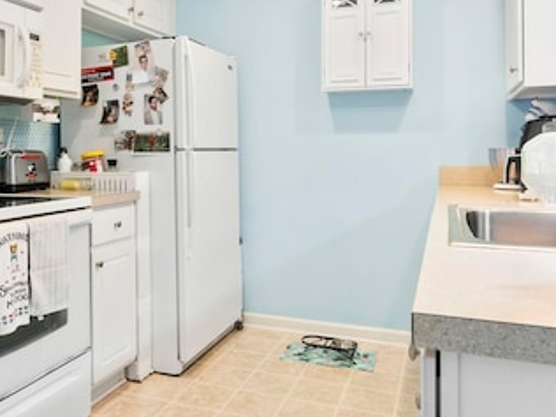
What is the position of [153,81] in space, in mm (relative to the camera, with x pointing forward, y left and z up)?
(2566, 630, 643)

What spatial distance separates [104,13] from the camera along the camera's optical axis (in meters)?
2.59

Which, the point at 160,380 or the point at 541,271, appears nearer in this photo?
the point at 541,271

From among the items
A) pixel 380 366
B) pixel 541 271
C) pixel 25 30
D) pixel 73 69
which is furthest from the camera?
pixel 380 366

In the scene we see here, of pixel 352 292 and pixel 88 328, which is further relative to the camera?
pixel 352 292

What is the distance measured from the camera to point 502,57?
2.93 metres

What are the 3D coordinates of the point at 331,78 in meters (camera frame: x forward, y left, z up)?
(3.01, -0.30, 0.75)

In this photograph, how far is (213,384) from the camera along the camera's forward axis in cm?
264

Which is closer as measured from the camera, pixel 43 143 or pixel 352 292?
pixel 43 143

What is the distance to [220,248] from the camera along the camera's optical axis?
306 centimetres

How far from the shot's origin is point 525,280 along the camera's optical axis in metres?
0.91

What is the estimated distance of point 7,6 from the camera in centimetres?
193

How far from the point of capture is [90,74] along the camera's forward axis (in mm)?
2698

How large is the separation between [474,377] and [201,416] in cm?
182

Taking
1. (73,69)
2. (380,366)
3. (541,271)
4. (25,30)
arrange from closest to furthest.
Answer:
(541,271), (25,30), (73,69), (380,366)

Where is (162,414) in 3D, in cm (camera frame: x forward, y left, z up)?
(233, 50, -86)

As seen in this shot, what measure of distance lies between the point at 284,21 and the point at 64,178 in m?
1.65

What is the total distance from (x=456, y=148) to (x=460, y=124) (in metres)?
0.14

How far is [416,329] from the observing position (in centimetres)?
73

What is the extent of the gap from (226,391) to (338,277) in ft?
3.44

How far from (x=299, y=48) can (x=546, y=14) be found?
4.51 ft

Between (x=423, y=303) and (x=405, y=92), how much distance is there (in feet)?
8.17

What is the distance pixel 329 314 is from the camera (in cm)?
336
